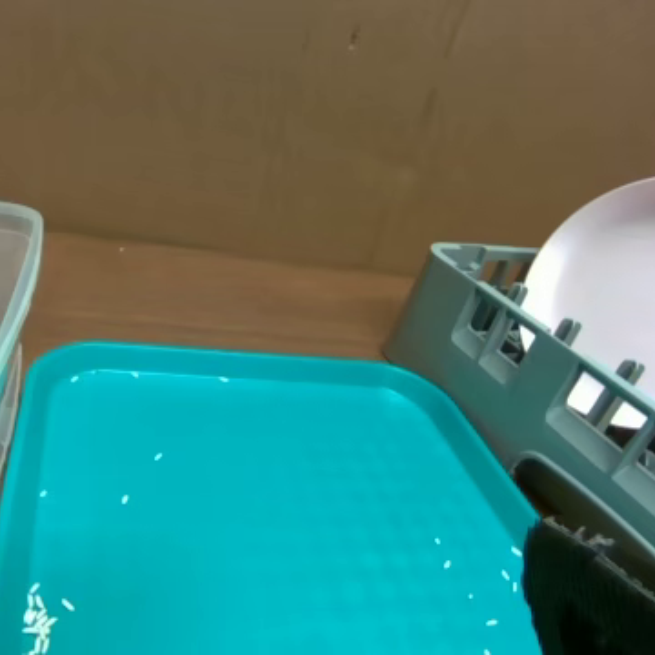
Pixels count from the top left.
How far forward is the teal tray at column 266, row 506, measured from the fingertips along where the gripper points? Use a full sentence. The axial distance from the jaws to the teal tray at column 266, row 506 is 18.1 cm.
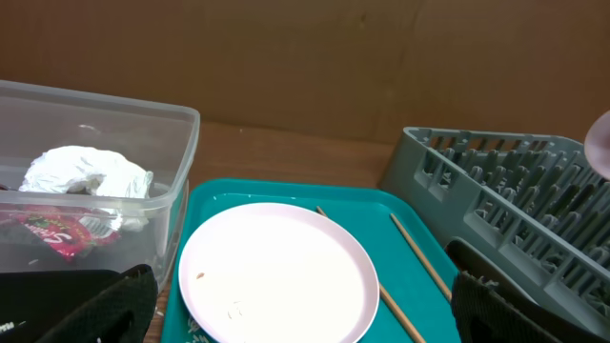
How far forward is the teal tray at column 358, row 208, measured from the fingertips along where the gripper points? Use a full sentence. The axial distance from the jaws to the teal tray at column 358, row 208 is 30.3 cm.
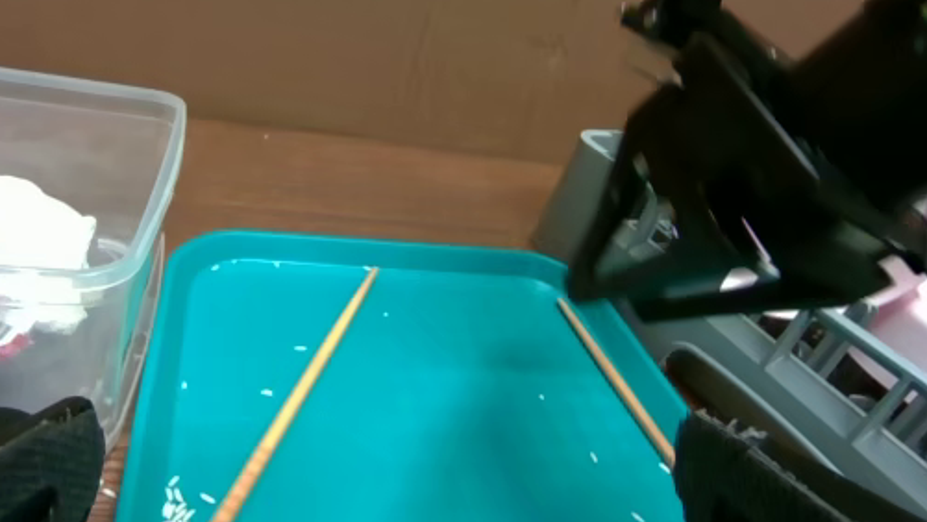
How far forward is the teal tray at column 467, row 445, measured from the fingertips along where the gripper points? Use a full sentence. The axial distance from the jaws to the teal tray at column 467, row 445 is 15.6 cm.
